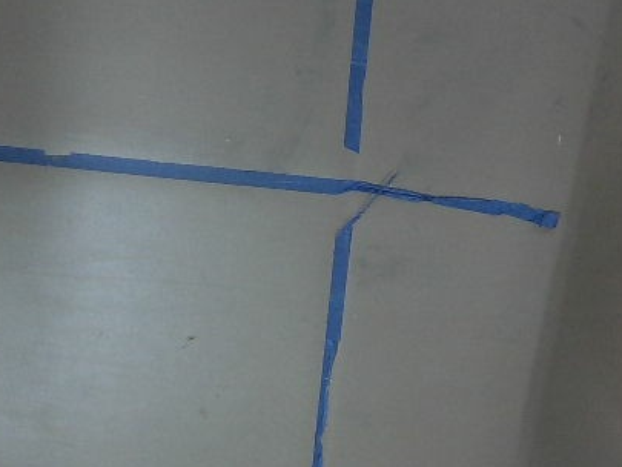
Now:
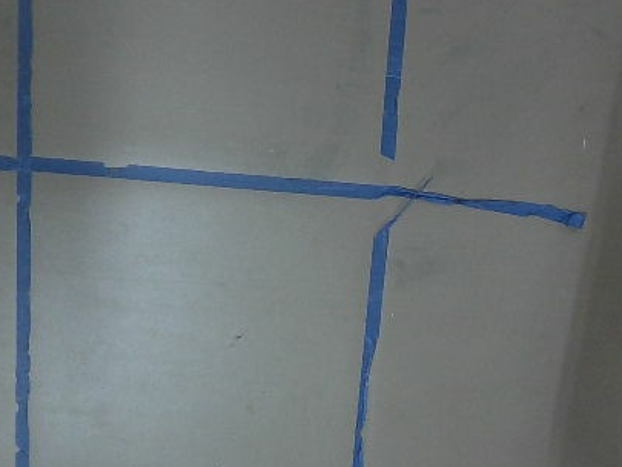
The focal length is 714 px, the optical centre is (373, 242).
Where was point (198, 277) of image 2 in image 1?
[148, 274]
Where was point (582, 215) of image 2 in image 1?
[556, 215]
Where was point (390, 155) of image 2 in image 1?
[355, 148]
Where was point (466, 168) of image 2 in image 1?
[434, 163]
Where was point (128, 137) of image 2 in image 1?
[71, 123]
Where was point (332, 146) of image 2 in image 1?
[292, 137]
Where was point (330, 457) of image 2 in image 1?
[288, 463]
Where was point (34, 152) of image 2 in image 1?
out of view
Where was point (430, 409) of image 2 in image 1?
[393, 415]
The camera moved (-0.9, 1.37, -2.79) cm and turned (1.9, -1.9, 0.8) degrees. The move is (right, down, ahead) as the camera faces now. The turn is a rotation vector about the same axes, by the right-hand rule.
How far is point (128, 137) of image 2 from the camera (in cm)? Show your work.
Same point in image 1: (71, 123)
Lens distortion: small
Without the rotation = (71, 123) rotated by (-1.9, 1.9, -0.8) degrees = (98, 153)
Parallax in x = 98 - 128 = -30 px
Pixels from centre = 98 - 373 = -275 px
Depth = (focal length * move right - pixels from centre * move ahead) / parallax = (714 * (-0.9) - (-275) * (-2.79)) / (-30) = (-642.6 - 767.25) / (-30) = -1409.85 / (-30) = 47.0 cm
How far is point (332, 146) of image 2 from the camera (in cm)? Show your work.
Same point in image 1: (292, 137)
Lens distortion: small
Without the rotation = (292, 137) rotated by (-1.9, 1.9, -0.8) degrees = (315, 162)
Parallax in x = 315 - 332 = -17 px
Pixels from centre = 315 - 373 = -58 px
Depth = (focal length * move right - pixels from centre * move ahead) / parallax = (714 * (-0.9) - (-58) * (-2.79)) / (-17) = (-642.6 - 161.82) / (-17) = -804.42 / (-17) = 47.3 cm
